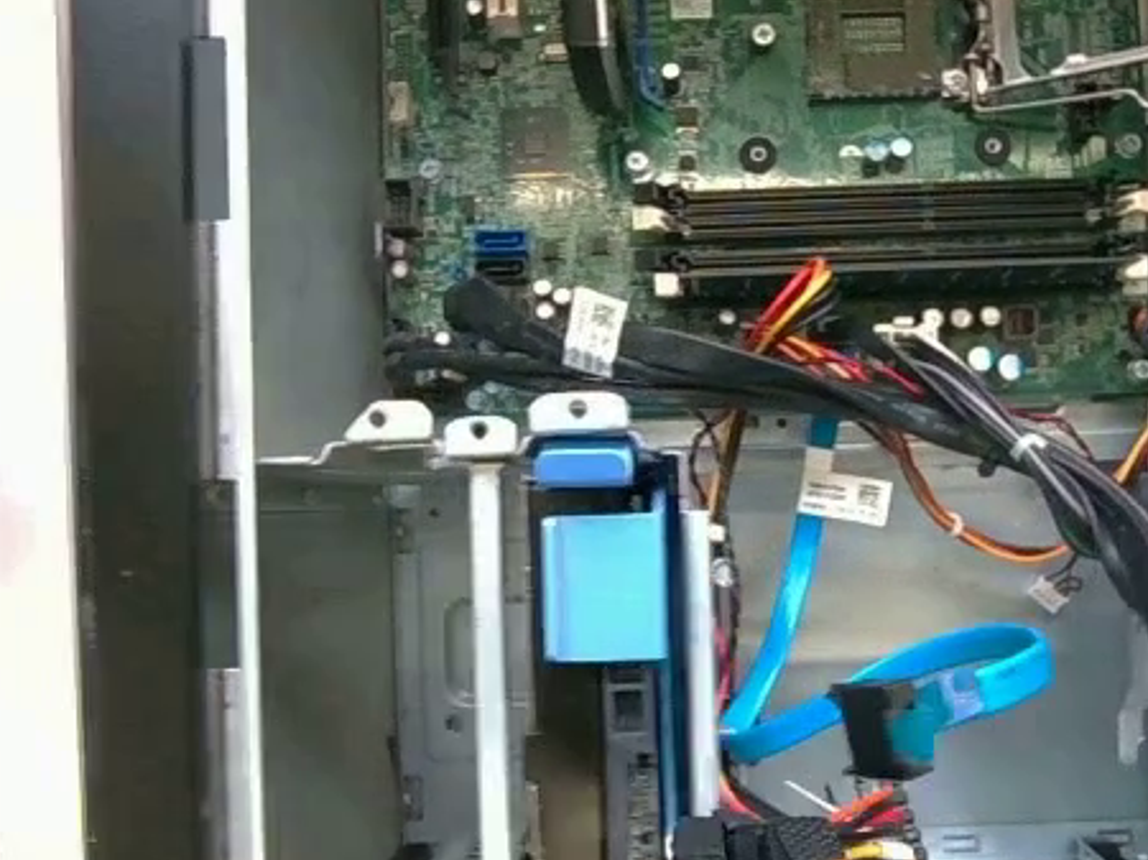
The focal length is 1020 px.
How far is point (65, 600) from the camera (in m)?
0.344
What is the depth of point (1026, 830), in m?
0.332
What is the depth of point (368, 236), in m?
0.307
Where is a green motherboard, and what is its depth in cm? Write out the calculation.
Position in the image: (766, 121)
Edge pixels: (386, 125), (1146, 125)
Size in pixels = 1146 − 386 = 760 px
True size ≈ 24.4 cm
Depth = focal length × true size / size in pixels = 1020 × 24.4 / 760 = 32.7 cm
